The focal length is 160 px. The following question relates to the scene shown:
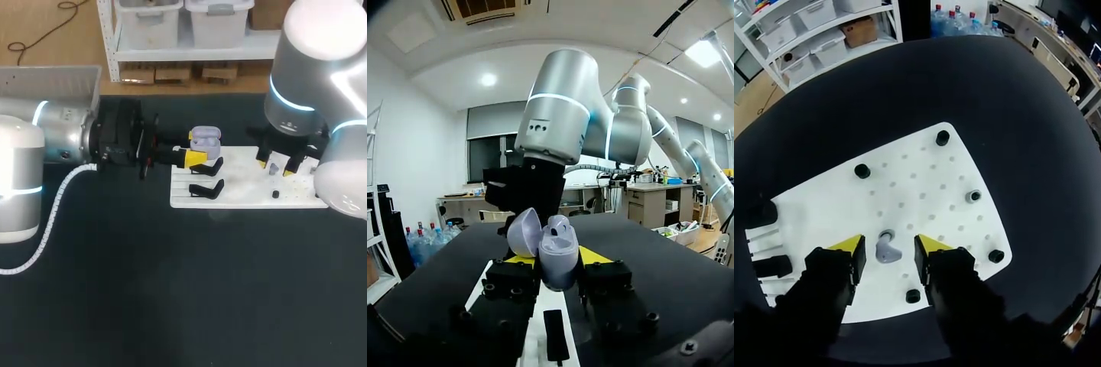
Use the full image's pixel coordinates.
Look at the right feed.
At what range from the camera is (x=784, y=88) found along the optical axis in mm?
871

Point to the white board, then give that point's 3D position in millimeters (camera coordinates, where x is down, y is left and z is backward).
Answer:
(925,172), at (-10, -7, -145)

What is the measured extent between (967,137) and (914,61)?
0.472ft

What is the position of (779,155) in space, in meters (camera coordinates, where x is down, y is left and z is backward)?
(-0.036, 0.177, -0.151)

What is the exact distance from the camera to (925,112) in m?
0.166

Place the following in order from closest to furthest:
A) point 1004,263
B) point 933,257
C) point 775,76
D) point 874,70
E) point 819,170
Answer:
point 933,257 → point 1004,263 → point 819,170 → point 874,70 → point 775,76

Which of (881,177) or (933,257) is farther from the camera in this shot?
(881,177)

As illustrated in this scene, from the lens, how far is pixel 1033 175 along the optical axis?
0.503ft

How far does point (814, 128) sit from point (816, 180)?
72 millimetres

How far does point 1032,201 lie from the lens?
0.147 metres

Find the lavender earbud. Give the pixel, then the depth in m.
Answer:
(884,249), 0.100 m

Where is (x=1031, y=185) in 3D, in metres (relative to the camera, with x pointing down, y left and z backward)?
(0.003, -0.130, -0.151)

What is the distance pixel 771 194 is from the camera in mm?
139

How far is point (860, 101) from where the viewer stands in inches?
6.64

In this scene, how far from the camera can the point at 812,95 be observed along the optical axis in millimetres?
174

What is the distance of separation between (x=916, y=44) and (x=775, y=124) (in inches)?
10.56

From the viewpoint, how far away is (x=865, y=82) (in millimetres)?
177

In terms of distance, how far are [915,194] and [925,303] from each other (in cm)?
10.2

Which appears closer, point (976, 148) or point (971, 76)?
point (976, 148)
